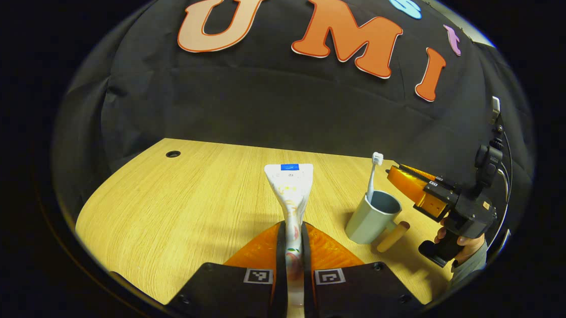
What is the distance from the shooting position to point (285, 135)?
63.3cm

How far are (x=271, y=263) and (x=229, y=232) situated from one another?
0.29 m

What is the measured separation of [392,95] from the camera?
50.3cm

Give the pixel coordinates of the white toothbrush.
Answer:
(371, 190)

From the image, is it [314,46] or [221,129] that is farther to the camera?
[221,129]

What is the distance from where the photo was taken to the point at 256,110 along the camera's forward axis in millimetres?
551

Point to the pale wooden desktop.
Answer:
[172, 208]

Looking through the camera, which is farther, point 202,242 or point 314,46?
point 314,46

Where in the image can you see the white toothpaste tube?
(290, 193)

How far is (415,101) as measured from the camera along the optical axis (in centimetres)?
51.1

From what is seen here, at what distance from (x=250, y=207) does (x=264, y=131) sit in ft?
1.13

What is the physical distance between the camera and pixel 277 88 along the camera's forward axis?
0.50 m

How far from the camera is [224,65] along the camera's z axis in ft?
1.40

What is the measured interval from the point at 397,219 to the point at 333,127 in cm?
46.2

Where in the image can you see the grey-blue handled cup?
(374, 218)

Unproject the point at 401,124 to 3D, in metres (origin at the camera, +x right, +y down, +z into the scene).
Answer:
(0.561, -0.184, 0.599)

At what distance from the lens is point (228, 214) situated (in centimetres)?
35.5

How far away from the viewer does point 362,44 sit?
36.8cm

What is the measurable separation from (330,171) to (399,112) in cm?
44.8

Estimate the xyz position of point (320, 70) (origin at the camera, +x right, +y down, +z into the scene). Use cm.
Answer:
(11.9, -33.4, 45.3)

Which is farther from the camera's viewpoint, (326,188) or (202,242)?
(326,188)
